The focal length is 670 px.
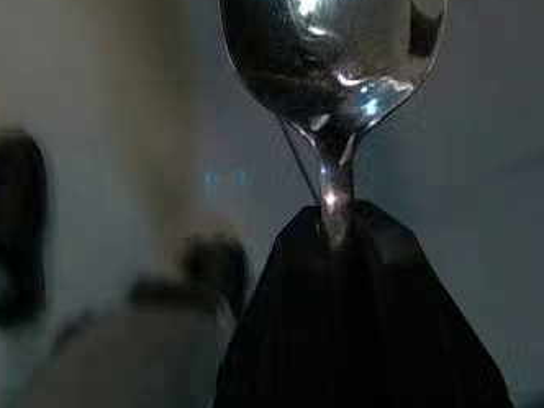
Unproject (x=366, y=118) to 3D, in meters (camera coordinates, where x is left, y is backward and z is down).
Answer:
(-0.016, -0.116, -0.015)

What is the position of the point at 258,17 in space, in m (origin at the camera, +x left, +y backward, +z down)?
(0.002, -0.109, -0.031)

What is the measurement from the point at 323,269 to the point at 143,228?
617 mm

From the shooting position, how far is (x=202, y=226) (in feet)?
2.245

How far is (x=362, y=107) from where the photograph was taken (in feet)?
0.375

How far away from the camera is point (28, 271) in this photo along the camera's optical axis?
2.138ft

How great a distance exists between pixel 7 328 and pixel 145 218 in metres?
0.182

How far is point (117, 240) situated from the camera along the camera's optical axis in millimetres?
688

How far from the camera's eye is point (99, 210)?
68.2 centimetres

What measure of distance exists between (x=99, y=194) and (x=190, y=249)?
0.360 ft

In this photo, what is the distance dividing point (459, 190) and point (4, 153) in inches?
18.29

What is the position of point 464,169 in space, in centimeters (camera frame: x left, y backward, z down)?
(-19.8, -68.5, -3.6)

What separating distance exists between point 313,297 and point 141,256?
2.061 ft

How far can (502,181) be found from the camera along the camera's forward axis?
69.8 cm

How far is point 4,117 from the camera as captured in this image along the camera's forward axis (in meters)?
0.675

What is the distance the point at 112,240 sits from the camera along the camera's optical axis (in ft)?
2.259

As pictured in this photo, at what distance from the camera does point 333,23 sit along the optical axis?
0.106 meters
